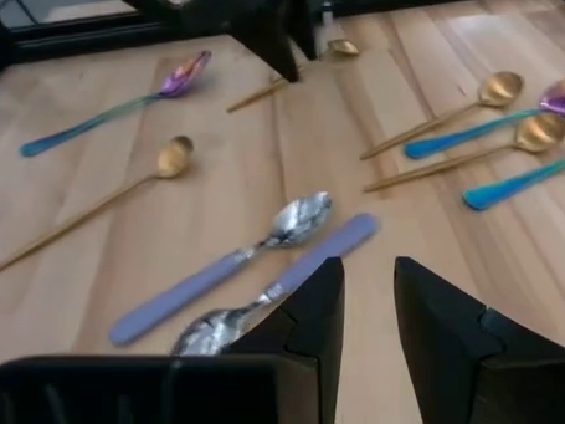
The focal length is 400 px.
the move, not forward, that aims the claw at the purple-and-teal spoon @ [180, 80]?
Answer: left: 0.178 m / up: 0.027 m
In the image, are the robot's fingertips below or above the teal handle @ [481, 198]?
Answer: below
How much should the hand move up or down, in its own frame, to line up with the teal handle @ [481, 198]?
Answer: down: 0.048 m
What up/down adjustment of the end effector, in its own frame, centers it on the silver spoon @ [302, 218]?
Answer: down: 0.054 m
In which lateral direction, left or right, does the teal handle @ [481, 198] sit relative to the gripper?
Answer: right
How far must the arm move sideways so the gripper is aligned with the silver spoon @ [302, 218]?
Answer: left: 0.035 m
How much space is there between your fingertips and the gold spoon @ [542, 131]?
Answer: 0.283 m
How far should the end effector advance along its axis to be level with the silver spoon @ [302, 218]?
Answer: 0.165 m
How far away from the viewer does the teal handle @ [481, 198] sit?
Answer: 0.302 m
